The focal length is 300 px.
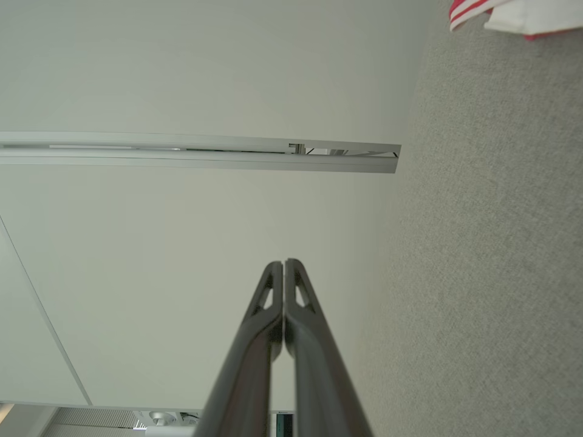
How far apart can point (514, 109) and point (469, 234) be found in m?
0.089

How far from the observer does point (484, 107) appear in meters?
0.215

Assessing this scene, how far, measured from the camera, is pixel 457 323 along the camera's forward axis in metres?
0.231

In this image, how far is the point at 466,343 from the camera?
8.65 inches

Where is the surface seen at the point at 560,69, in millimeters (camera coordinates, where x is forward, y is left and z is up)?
(150, -137, 76)

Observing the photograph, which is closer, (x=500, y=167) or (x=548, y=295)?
(x=548, y=295)

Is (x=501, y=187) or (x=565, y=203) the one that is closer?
(x=565, y=203)

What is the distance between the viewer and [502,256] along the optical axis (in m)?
0.188

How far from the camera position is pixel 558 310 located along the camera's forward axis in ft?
0.483

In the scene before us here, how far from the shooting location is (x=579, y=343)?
5.34 inches

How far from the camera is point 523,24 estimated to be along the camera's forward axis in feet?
0.464

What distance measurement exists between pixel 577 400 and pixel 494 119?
0.166 meters

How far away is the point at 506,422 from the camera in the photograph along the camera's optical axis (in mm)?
178

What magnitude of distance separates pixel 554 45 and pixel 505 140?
0.055 m

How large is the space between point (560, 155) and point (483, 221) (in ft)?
0.224

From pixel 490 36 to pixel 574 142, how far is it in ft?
0.381

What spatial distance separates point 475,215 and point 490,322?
73 mm

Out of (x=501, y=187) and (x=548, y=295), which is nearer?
(x=548, y=295)

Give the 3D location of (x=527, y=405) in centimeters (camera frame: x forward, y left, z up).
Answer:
(16.3, -13.0, -10.3)

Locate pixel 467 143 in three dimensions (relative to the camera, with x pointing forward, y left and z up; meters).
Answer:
(0.233, -0.136, 0.058)

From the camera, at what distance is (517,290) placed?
0.571 feet
